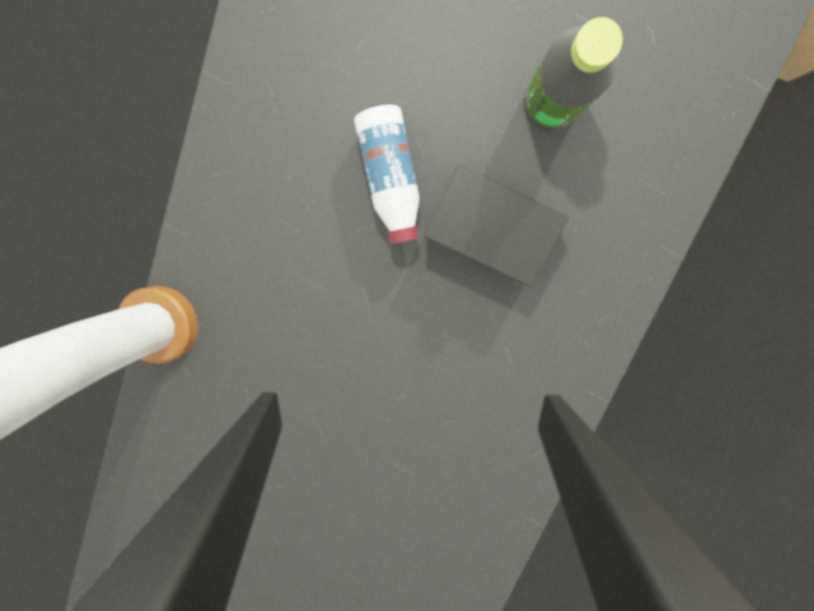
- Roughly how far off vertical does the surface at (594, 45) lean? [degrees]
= 90
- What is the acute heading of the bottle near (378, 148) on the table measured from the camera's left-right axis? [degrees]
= 77
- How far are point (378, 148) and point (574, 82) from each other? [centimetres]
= 17.7
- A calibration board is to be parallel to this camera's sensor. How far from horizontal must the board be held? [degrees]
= 11
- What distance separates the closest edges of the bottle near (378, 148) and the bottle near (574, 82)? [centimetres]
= 12.2
